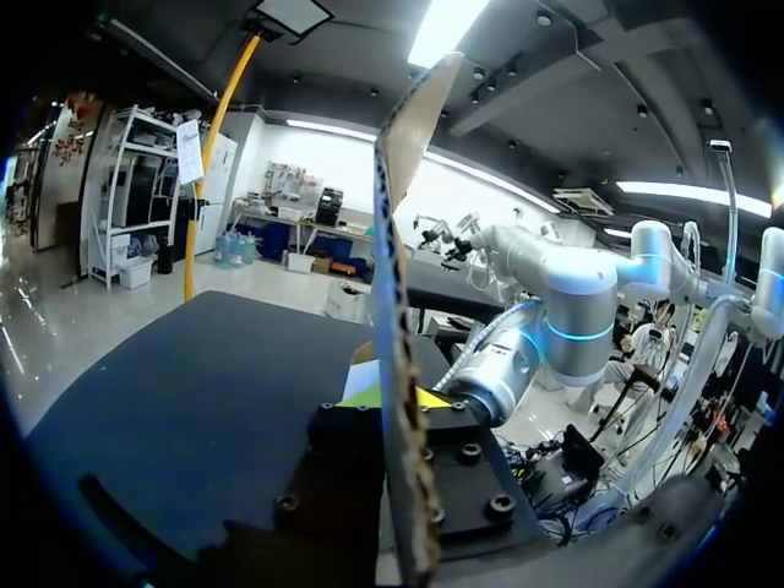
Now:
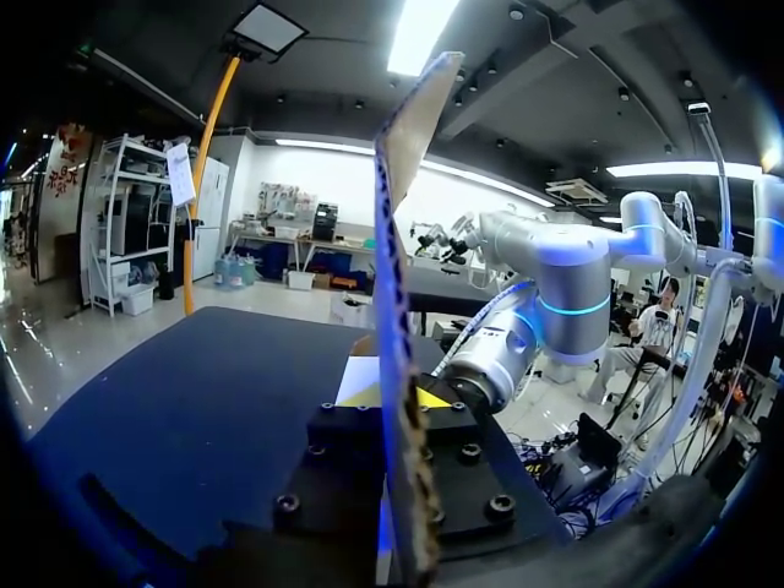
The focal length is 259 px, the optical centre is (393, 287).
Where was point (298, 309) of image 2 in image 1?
[295, 292]
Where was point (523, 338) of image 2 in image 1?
[528, 358]
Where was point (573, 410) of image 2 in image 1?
[561, 420]
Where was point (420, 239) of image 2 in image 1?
[424, 233]
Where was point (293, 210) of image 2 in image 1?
[298, 191]
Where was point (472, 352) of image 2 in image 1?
[478, 368]
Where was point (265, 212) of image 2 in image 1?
[269, 192]
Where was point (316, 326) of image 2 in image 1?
[316, 320]
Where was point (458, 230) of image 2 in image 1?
[463, 229]
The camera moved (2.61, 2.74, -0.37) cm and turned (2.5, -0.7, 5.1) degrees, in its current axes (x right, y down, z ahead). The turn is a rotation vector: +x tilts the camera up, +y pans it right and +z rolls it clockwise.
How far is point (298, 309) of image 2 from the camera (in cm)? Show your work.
Same point in image 1: (295, 292)
Lens distortion: small
Corrected for the turn = (295, 292) rotated by (-2.5, 0.7, -5.1) degrees = (300, 312)
Disparity in y = 312 - 309 = 3 px, too small to triangulate
Depth: about 300.4 cm
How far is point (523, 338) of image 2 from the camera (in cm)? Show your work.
Same point in image 1: (528, 358)
Lens distortion: too large to triangulate
Depth: about 31.8 cm
